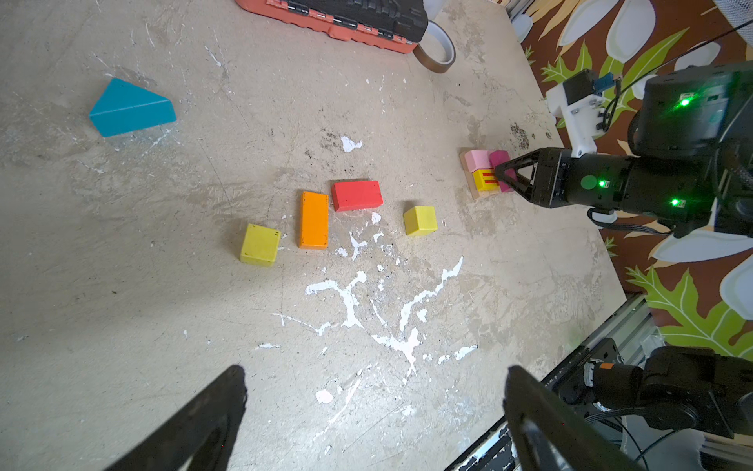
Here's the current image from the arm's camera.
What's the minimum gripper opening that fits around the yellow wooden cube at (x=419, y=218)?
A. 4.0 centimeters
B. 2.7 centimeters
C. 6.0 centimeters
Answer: A
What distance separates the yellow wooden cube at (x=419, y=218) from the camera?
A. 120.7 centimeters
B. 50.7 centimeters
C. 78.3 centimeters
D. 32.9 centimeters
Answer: D
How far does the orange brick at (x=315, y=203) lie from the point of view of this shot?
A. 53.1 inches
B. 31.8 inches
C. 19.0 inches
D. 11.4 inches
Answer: D
